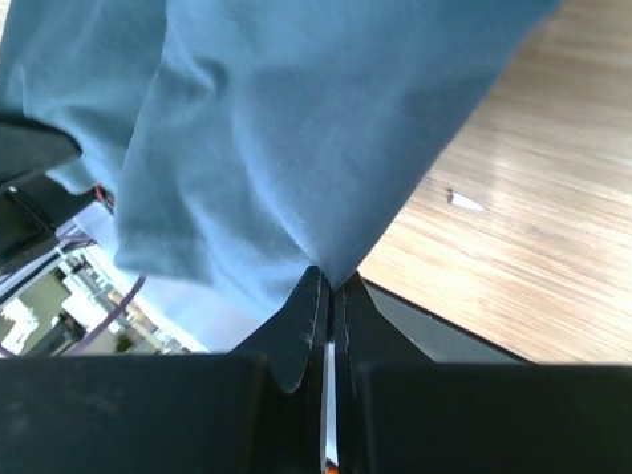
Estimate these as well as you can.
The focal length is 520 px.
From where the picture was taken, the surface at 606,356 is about 21 centimeters away.
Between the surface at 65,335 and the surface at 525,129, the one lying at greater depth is the surface at 65,335.
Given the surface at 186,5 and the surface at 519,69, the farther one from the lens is the surface at 186,5.
